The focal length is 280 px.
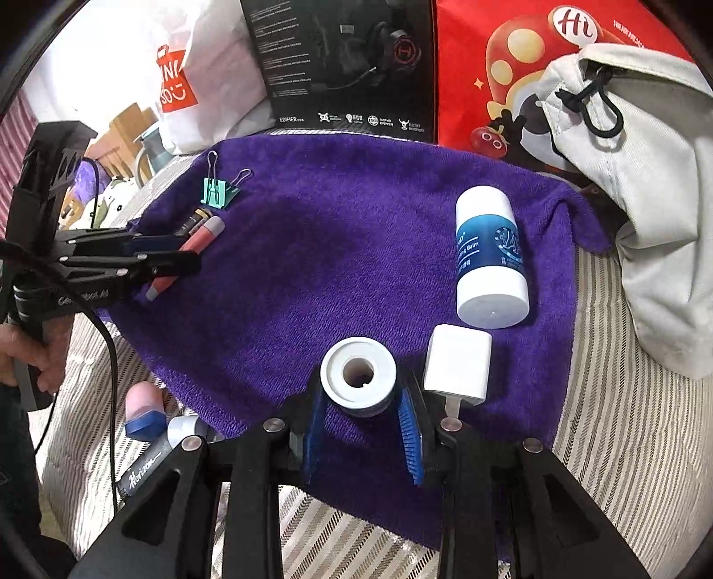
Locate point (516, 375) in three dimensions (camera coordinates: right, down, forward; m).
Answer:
(0.076, 0.035, 0.115)

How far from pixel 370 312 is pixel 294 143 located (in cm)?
17.2

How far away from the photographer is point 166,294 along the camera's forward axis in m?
0.18

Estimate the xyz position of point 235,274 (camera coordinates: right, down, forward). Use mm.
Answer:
(-87, -20, 174)

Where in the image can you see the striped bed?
(624, 446)

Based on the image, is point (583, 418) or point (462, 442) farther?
point (583, 418)

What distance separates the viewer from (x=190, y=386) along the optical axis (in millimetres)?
103

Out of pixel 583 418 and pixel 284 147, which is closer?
pixel 583 418

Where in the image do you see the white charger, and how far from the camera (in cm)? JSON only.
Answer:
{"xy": [458, 363], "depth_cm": 10.0}

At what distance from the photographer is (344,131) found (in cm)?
26.9

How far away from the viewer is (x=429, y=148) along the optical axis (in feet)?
0.55

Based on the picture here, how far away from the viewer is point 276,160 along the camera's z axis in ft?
0.73

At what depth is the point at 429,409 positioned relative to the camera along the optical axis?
0.285ft

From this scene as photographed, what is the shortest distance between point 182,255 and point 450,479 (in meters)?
0.20

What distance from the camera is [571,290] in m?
0.10

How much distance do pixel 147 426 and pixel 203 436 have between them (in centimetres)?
4.7

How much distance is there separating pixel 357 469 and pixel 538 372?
0.09 meters

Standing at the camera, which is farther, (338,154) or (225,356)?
(338,154)

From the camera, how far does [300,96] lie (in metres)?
0.25

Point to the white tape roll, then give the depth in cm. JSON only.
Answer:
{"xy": [359, 377], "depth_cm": 11.2}
